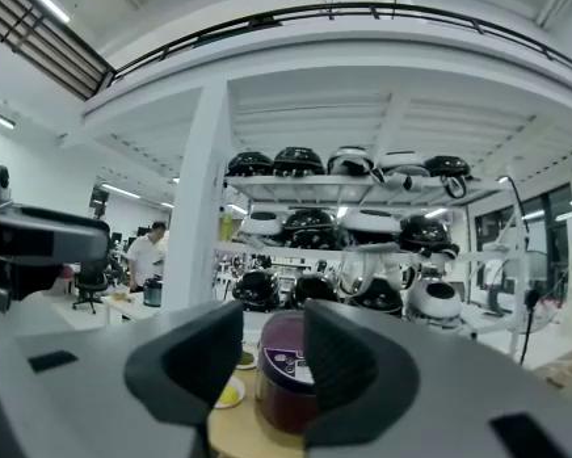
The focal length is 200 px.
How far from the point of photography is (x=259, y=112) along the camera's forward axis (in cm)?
193.9

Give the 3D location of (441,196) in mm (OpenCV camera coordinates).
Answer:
(1195, -216, 1302)

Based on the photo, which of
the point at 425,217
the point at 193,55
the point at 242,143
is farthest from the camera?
the point at 242,143

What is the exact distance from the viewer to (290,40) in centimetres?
108.1

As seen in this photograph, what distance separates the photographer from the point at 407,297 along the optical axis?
3.836 ft

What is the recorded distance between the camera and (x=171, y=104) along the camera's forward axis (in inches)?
56.73

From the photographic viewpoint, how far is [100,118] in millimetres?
1572

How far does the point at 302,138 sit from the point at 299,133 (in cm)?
12.2

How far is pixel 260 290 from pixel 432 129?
2574 millimetres

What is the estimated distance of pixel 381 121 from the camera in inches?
76.11

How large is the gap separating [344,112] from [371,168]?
116.3 cm

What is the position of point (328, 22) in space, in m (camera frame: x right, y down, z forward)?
(0.349, -1.507, 1.001)

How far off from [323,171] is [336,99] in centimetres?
104.8

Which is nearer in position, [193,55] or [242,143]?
[193,55]

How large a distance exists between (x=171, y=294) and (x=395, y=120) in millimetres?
2424

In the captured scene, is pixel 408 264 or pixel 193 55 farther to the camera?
pixel 193 55

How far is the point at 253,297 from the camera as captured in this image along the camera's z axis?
4.125 feet

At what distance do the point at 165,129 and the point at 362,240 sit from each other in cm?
269.5

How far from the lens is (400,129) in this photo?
2.026 meters

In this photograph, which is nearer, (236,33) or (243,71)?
(243,71)

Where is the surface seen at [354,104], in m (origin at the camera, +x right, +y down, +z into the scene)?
(0.722, -1.244, 1.725)

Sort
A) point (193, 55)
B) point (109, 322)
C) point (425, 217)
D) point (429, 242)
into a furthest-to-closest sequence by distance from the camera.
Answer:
point (109, 322), point (193, 55), point (425, 217), point (429, 242)

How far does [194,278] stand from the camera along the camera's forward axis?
43.48 inches
